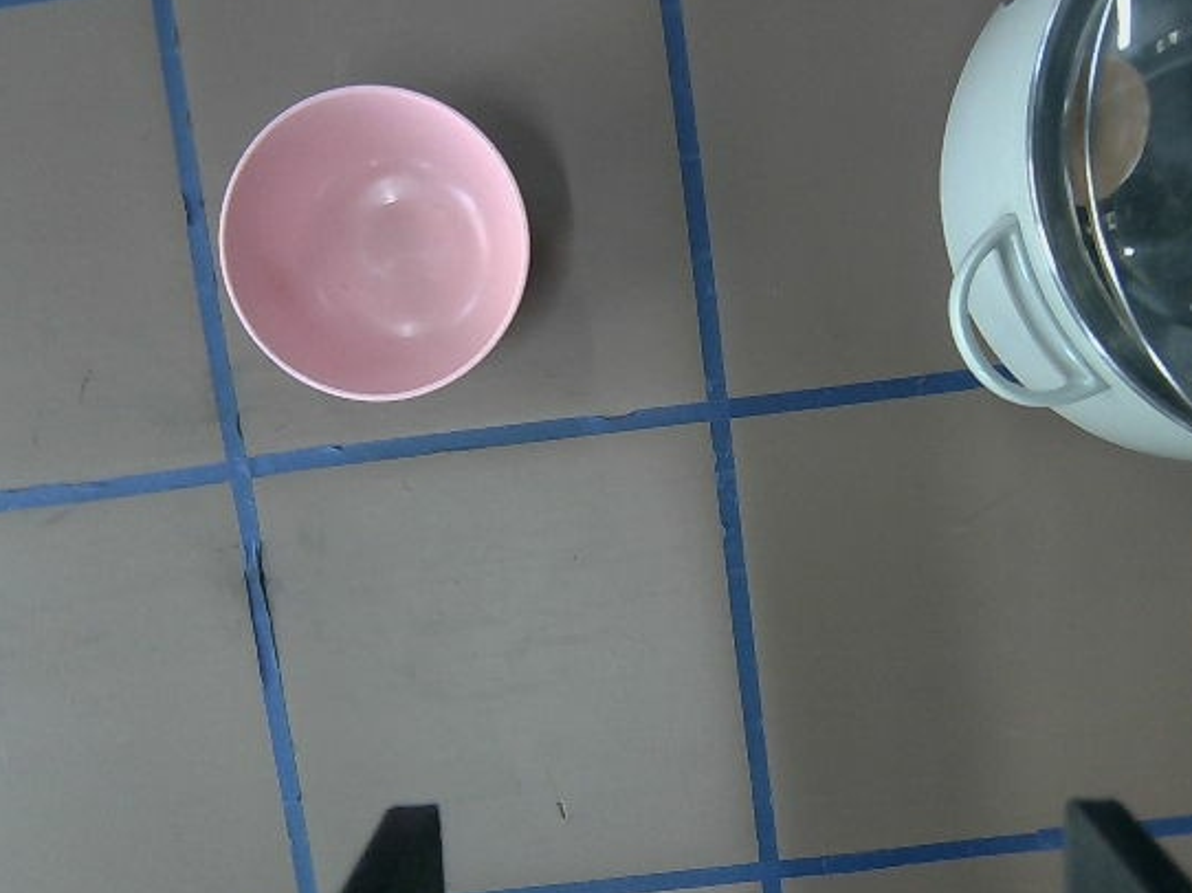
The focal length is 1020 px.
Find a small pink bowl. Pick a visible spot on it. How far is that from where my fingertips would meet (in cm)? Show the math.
Where the fingertips would meet: at (746, 826), depth ≈ 16.0 cm
Small pink bowl: at (377, 236), depth ≈ 48.5 cm
Forward = object depth - fingertip depth = 48.5 - 16.0 = 32.5 cm
Right of the fingertips ≈ -15.2 cm
Down from the fingertips ≈ -16.3 cm
Total distance = √(forward² + right² + down²) = √(32.5² + (-15.2)² + (-16.3)²) = 39.4 cm
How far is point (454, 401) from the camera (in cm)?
50.0
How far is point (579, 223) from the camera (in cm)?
48.9
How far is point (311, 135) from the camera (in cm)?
44.5
